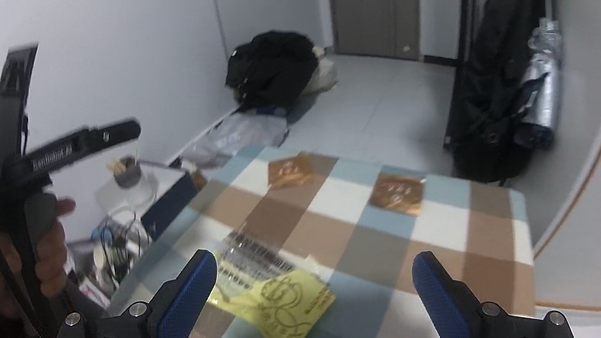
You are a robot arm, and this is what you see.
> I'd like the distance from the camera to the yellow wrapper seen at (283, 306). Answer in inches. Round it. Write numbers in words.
Eight inches.
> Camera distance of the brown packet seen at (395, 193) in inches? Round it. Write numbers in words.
Twelve inches.
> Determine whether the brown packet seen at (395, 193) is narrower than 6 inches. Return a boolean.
True
